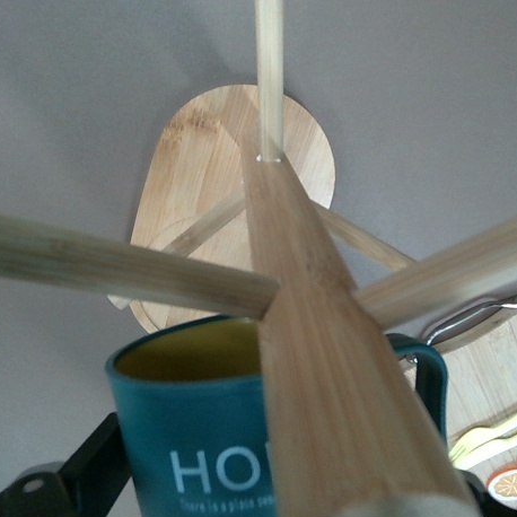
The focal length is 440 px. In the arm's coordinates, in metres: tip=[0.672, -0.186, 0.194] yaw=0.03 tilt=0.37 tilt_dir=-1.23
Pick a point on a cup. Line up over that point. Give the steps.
Cup: pixel (203, 452)
Going straight down, the gripper lands at: (239, 253)
Offset right in the image ≈ -0.014 m
Offset up in the image ≈ 0.043 m (as if seen from straight overhead; perspective puts the point's pixel below the landing spot)
Image right, in the arm's axes = (cos(yaw), sin(yaw)) = (cos(0.03), sin(0.03)) = (1.000, 0.030)
Image up, in the arm's axes = (-sin(yaw), cos(yaw)) = (-0.030, 1.000)
Move = offset right × image right + offset up × image up = -0.014 × (1.000, 0.030) + 0.043 × (-0.030, 1.000) = (-0.015, 0.043) m
New position = tip + move = (0.672, -0.186) + (-0.015, 0.043) = (0.657, -0.143) m
Length of the move = √((-0.015)² + 0.043²) = 0.046 m
Lined up to begin with (within 0.02 m)? 0.046 ≥ 0.02, so no
